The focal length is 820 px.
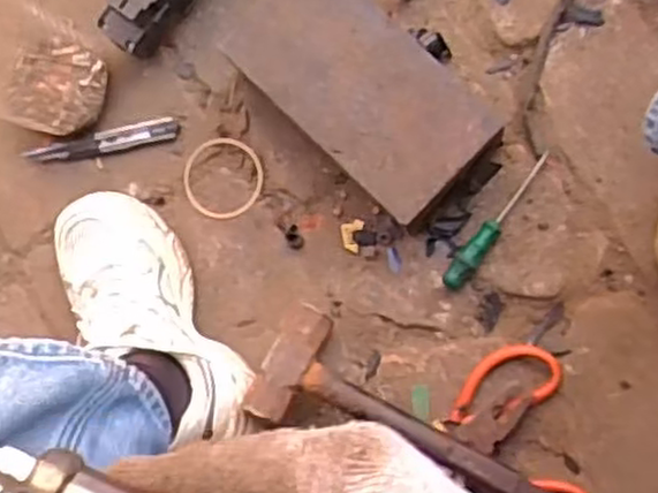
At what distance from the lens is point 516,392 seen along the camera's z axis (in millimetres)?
667

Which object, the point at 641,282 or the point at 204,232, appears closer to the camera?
the point at 641,282

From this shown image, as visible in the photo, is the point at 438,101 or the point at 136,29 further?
the point at 136,29

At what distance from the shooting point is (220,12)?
2.450ft

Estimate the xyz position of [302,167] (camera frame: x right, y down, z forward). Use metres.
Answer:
(-0.023, -0.069, 0.723)

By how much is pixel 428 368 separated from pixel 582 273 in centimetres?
15.0

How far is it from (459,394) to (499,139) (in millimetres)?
214

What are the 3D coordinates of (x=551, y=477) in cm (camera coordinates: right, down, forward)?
(18.3, 19.0, 66.9)

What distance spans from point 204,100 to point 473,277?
0.288 metres

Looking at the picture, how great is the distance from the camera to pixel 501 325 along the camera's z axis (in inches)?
27.14

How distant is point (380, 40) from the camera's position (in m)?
0.657

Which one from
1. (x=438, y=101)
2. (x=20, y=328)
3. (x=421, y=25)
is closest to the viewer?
(x=438, y=101)

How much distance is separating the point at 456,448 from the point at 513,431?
5.5cm

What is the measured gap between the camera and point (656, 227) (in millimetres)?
644

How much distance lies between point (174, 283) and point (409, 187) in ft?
0.723

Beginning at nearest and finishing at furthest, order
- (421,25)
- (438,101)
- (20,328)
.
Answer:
1. (438,101)
2. (421,25)
3. (20,328)

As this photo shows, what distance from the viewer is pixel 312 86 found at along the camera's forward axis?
660mm

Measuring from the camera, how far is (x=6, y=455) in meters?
0.222

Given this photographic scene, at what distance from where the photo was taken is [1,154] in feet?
2.553

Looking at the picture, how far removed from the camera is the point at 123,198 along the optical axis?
0.724 metres

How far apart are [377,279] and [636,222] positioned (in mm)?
219

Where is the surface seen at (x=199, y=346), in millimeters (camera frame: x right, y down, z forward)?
(-107, 83, 688)

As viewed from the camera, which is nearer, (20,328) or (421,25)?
(421,25)
